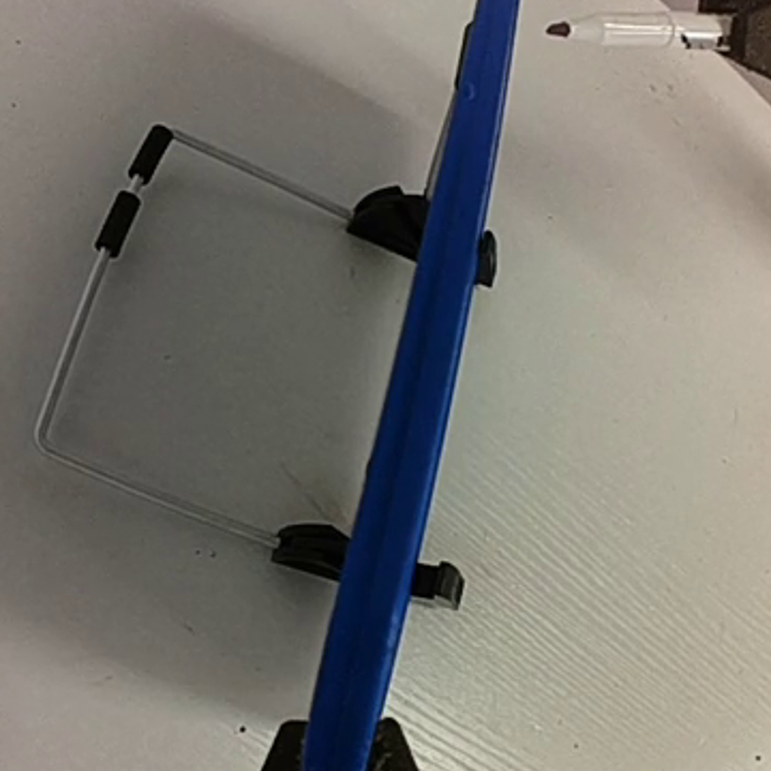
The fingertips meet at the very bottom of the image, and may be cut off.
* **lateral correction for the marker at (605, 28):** right
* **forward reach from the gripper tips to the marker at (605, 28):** 0.110m
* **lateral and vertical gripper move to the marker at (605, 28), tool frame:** 0.061m to the right / 0.095m up
